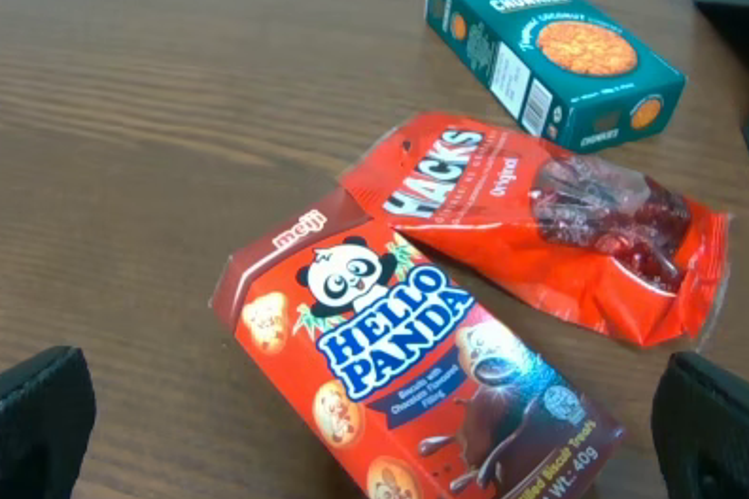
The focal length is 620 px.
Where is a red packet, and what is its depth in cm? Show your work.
Location: (574, 231)
Endpoints: (364, 159), (721, 290)
Span in the image = sqrt((721 - 364)^2 + (290 - 159)^2) = 380 px
True span: about 16.0 cm
Distance = focal length * true span / span in the image = 620 * 16.0 / 380 = 26.1 cm
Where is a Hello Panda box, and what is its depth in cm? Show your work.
Location: (451, 420)
Endpoints: (336, 457), (474, 299)
Span in the image = sqrt((474 - 336)^2 + (457 - 299)^2) = 210 px
True span: about 7.1 cm
Distance = focal length * true span / span in the image = 620 * 7.1 / 210 = 21.0 cm
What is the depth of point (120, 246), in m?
0.29
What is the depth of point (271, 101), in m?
0.37
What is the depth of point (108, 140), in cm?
34.1
